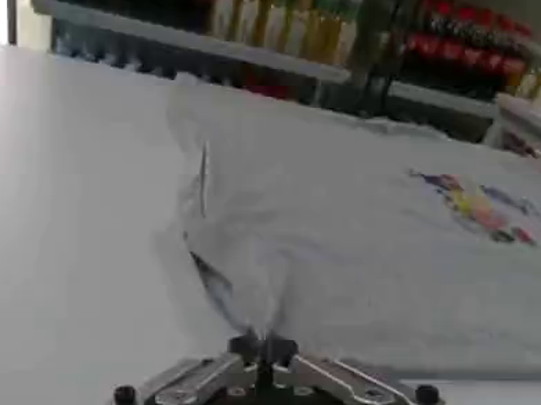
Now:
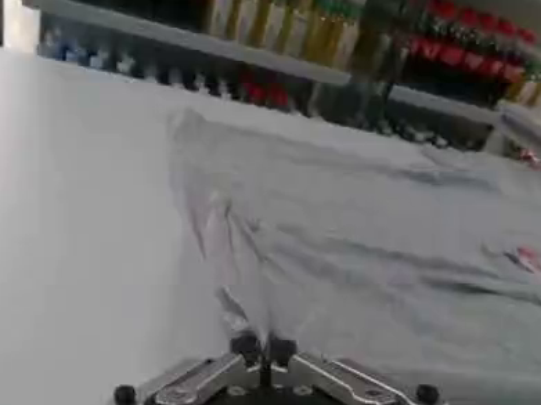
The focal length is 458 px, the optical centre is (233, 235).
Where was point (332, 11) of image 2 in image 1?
[331, 11]
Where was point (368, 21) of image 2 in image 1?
[366, 20]
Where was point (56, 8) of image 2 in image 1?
[65, 14]
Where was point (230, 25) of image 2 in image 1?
[232, 27]
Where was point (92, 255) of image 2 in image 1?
[92, 212]
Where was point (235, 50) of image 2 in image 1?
[238, 50]
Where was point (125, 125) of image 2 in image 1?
[125, 111]
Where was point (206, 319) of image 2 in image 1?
[190, 263]
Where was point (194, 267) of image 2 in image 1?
[182, 224]
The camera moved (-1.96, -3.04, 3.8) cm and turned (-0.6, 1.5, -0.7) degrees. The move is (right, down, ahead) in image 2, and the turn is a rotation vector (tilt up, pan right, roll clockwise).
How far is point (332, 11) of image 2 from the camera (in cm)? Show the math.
Same point in image 1: (331, 11)
Lens distortion: small
With the camera's turn undone = (331, 11) rotated by (0.6, -1.5, 0.7) degrees = (322, 7)
Disparity in x = 322 - 332 = -10 px
Pixels from centre = 322 - 233 = 89 px
Depth = (focal length · move right - pixels from centre · move ahead) / disparity = (458 · (-1.96) - 89 · 3.8) / (-10) = (-897.68 - 338.2) / (-10) = -1235.88 / (-10) = 123.6 cm
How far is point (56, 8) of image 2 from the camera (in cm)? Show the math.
Same point in image 1: (65, 14)
Lens distortion: small
With the camera's turn undone = (65, 14) rotated by (0.6, -1.5, 0.7) degrees = (53, 4)
Disparity in y = 4 - 8 = -4 px, too small to triangulate
Depth ≈ 111.4 cm
